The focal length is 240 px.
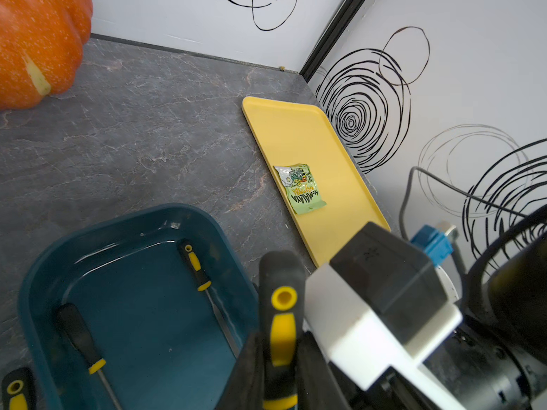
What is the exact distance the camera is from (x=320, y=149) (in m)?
0.57

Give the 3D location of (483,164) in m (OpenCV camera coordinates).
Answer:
(0.465, -0.083, 0.511)

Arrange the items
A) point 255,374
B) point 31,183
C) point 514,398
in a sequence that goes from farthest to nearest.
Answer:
1. point 31,183
2. point 514,398
3. point 255,374

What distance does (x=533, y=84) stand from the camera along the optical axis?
43.7cm

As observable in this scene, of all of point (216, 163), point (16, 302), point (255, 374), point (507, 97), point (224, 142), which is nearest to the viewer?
point (255, 374)

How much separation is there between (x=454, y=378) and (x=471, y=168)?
564mm

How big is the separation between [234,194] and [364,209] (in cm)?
32.8

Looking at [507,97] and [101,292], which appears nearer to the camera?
[101,292]

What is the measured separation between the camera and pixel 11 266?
221 mm

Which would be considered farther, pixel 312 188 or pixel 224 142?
pixel 312 188

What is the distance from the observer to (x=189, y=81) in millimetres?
454

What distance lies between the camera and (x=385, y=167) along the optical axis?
2.177 feet

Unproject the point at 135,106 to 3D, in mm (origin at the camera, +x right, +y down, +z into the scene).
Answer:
(-212, -142, 368)

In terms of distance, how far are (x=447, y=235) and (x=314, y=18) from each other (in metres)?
0.72

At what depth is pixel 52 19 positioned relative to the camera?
0.23 m

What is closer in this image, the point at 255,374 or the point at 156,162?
the point at 255,374

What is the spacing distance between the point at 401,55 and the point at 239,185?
525 mm

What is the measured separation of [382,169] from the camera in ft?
2.20

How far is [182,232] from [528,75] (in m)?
0.67

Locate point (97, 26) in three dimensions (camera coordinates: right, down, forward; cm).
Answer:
(-29.7, -28.3, 40.8)

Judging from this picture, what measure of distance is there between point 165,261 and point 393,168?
60.9cm

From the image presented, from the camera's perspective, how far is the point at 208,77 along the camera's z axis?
1.603ft

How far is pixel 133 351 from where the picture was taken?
9.17 inches
